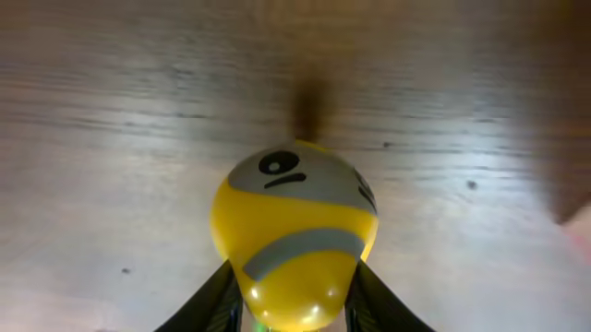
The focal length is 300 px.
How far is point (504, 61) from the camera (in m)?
0.099
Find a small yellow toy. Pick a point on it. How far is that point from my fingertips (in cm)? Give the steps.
Where the fingertips would meet: pixel (293, 272), depth ~ 9.5 cm
Small yellow toy: pixel (294, 215), depth ~ 8.0 cm
Forward = object depth - fingertip depth = 8.0 - 9.5 = -1.5 cm
Right of the fingertips ~ 0.0 cm
Down from the fingertips ~ -2.1 cm
Straight-line distance = sqrt(forward**2 + right**2 + down**2) = sqrt((-1.5)**2 + 0.0**2 + (-2.1)**2) = 2.6 cm
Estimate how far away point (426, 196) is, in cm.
14.3
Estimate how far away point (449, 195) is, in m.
0.140
